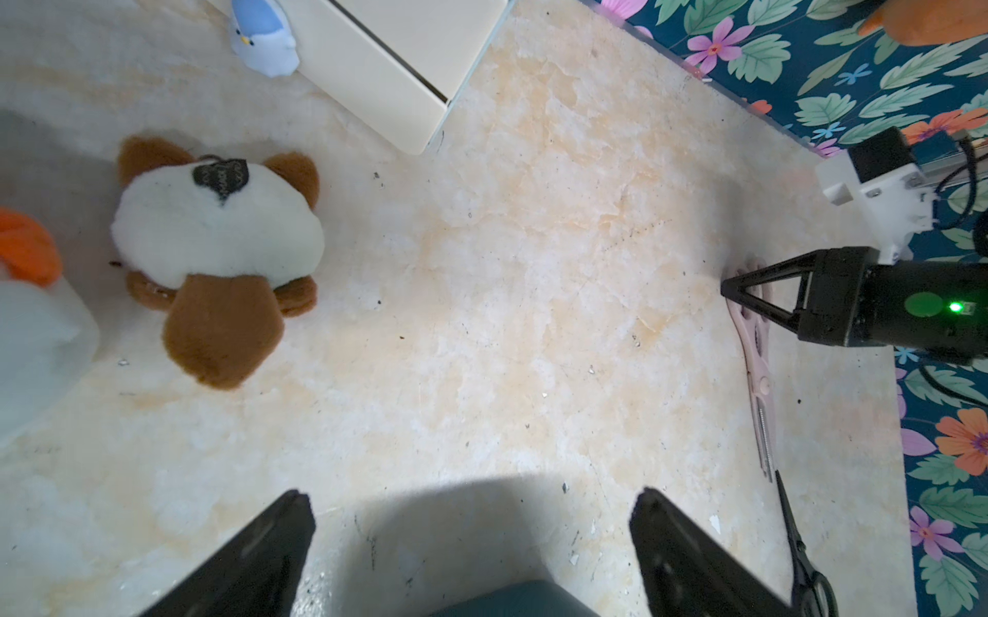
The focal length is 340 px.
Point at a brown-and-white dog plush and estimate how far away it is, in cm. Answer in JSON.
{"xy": [217, 230], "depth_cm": 13.5}
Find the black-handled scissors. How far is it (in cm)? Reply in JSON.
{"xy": [818, 592], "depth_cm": 36.4}
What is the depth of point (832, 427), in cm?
41.9
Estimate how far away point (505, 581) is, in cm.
21.4
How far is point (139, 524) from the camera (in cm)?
14.6
